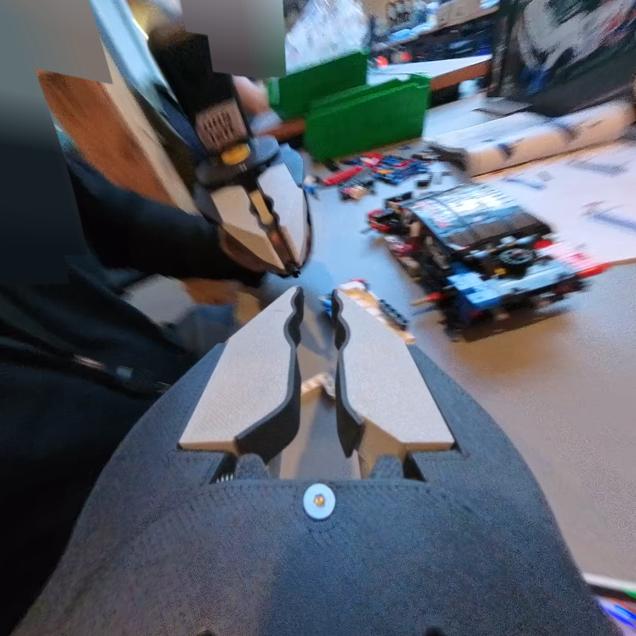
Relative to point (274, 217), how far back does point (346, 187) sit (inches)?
13.1 in
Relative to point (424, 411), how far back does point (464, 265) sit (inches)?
5.5 in
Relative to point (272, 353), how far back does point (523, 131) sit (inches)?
11.7 in
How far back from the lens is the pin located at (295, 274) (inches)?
6.5 in
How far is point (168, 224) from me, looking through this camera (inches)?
13.6 in
